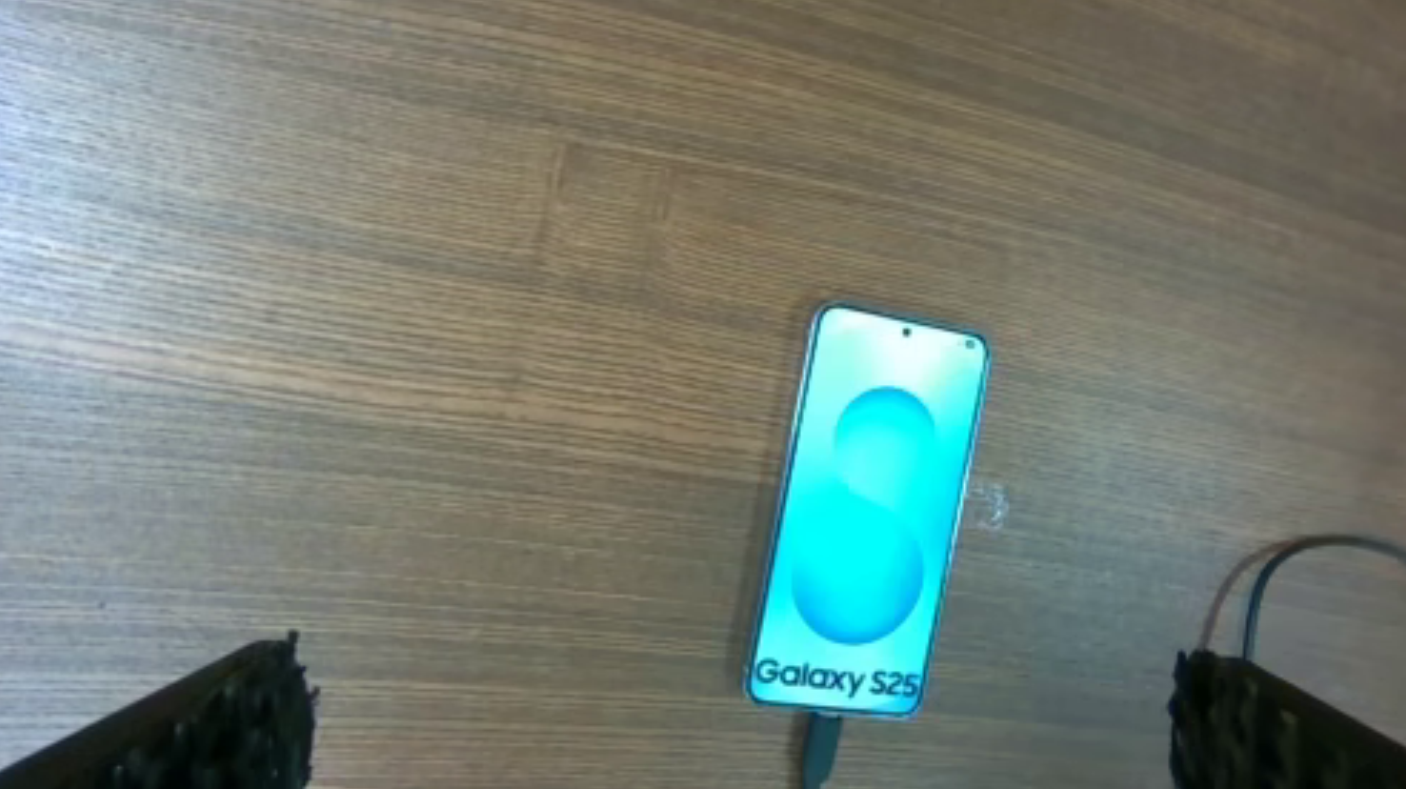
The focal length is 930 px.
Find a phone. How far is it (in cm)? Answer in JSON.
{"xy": [893, 370], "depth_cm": 33.9}
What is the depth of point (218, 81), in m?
0.28
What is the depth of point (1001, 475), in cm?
36.4
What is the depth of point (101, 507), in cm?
27.8
